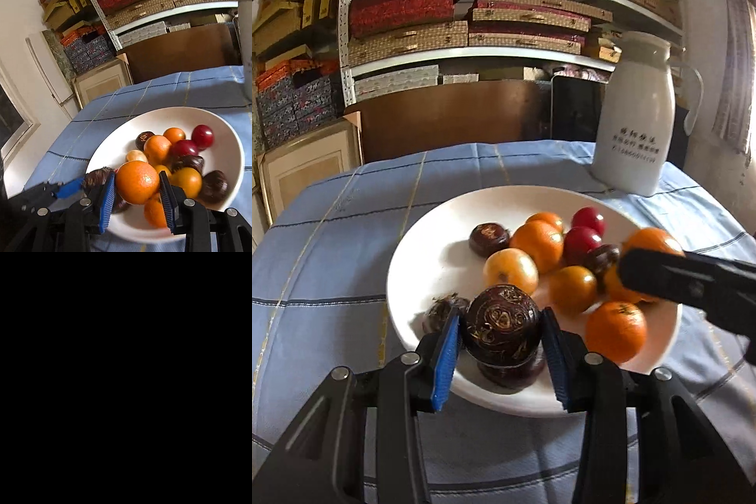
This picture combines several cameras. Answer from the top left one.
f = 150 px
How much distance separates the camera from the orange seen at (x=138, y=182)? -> It's roughly 10.1 cm from the lens.
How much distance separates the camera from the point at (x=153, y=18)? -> It's roughly 83.8 cm from the lens.
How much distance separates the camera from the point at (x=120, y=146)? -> It's roughly 30.3 cm from the lens.
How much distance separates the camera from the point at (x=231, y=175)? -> It's roughly 13.6 cm from the lens.
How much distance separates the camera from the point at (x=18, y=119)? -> It's roughly 109.1 cm from the lens.
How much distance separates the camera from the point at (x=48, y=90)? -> It's roughly 126.7 cm from the lens.
